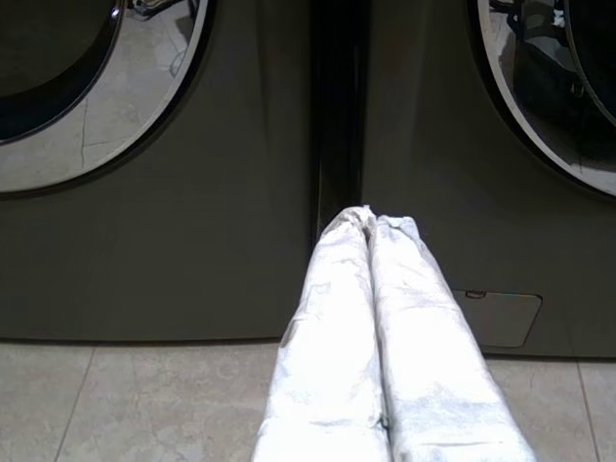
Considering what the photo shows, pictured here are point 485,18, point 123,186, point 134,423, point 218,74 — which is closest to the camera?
point 485,18

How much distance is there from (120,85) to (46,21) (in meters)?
0.078

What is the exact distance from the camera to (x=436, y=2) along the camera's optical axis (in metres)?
0.517

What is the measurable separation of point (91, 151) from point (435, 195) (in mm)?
349

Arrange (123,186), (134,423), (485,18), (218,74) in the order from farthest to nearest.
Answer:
(134,423) → (123,186) → (218,74) → (485,18)

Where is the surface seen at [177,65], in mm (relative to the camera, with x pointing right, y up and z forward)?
(-116, 144, 569)

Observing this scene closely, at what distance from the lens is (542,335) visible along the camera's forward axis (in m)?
0.826

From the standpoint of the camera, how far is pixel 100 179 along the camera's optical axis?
2.203ft

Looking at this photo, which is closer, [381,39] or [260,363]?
[381,39]

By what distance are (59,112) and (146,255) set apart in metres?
0.216

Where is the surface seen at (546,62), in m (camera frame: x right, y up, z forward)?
(0.197, 0.140, 0.538)

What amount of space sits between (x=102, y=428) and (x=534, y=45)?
2.259ft

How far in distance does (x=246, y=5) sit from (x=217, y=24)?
3.0 cm

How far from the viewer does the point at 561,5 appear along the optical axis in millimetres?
507

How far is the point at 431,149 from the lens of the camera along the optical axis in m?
0.620

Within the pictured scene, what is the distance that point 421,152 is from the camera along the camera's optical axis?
0.624 metres

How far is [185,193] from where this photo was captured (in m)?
0.688

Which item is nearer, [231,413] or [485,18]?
[485,18]

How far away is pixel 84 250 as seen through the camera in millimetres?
755

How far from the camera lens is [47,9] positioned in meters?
0.547

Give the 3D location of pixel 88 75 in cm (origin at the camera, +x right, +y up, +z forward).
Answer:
(-19.8, 13.9, 58.0)

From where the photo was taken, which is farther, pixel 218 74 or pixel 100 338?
pixel 100 338

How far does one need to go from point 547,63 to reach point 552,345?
441mm
